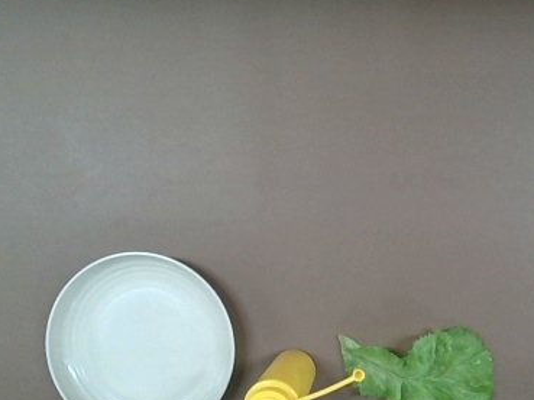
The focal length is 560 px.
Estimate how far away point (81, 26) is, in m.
0.58
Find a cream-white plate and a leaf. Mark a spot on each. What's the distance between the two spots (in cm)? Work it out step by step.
Cream-white plate: pixel (138, 344), depth ~ 59.5 cm
Leaf: pixel (437, 390), depth ~ 58.0 cm
Offset across the image ~ 32.0 cm
Depth offset = 59.5 - 58.0 = 1.5 cm
Total distance = sqrt(offset across the image**2 + depth offset**2) = sqrt(32.0**2 + 1.5**2) = 32.0 cm
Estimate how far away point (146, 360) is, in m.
0.60
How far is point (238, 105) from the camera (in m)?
0.58
